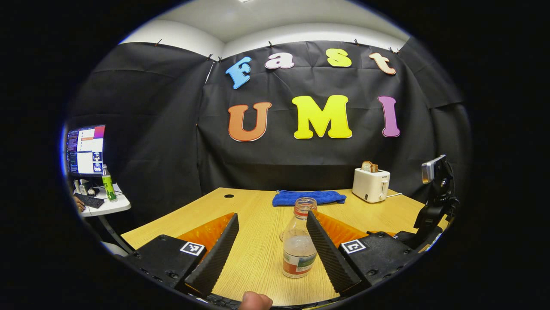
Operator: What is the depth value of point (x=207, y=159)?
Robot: ~0.844 m.
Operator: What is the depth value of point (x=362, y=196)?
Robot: ~0.533 m.
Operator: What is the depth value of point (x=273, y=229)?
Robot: ~0.373 m.
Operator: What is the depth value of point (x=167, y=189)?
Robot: ~0.621 m.
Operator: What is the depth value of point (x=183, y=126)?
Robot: ~0.739 m.
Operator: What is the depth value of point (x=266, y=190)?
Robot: ~0.745 m.
